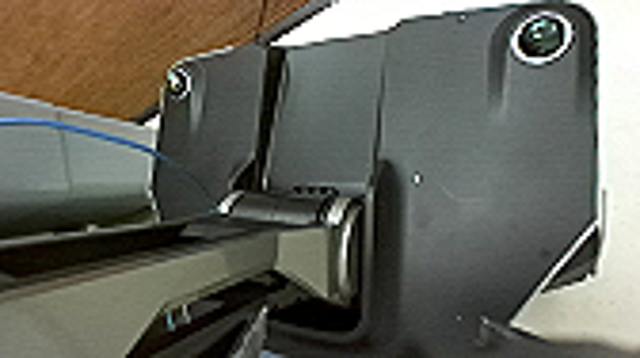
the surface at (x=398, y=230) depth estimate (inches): 16
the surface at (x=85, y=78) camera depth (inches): 44
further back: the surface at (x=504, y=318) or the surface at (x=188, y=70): surface at (x=188, y=70)
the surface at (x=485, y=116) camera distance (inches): 15
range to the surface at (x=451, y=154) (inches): 16
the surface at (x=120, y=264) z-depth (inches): 7
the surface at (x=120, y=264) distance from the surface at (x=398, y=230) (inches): 12
